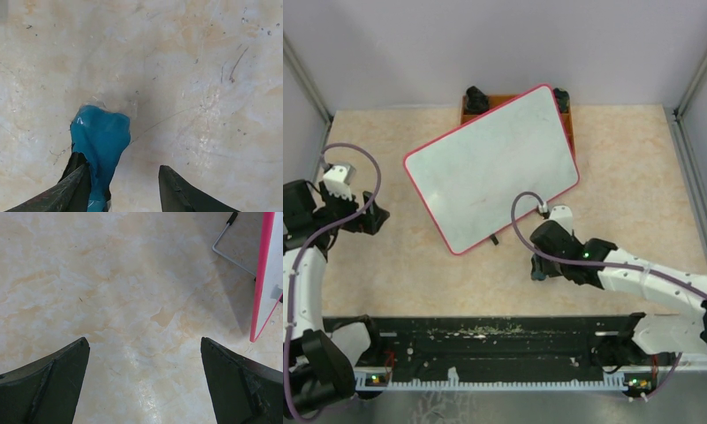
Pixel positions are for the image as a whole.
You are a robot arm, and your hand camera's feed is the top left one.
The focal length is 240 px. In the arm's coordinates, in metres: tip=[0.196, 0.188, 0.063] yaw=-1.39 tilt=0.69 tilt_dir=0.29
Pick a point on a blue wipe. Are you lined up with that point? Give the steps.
Blue wipe: at (100, 136)
Spot straight below the gripper: (132, 147)
Offset right in the image ≈ -0.014 m
Offset up in the image ≈ 0.021 m
Image right, in the arm's axes = (cos(yaw), sin(yaw)) = (cos(-1.39), sin(-1.39)) = (0.180, -0.984)
Image up, in the arm's axes = (-sin(yaw), cos(yaw)) = (0.984, 0.180)
Move = offset right · image right + offset up · image up = -0.014 · (0.180, -0.984) + 0.021 · (0.984, 0.180) = (0.018, 0.018) m
New position = tip + move = (0.196, 0.188) + (0.018, 0.018) = (0.214, 0.206) m
Distance to move = √(0.018² + 0.018²) = 0.025 m
Lined up (within 0.02 m)? 0.025 ≥ 0.02, so no
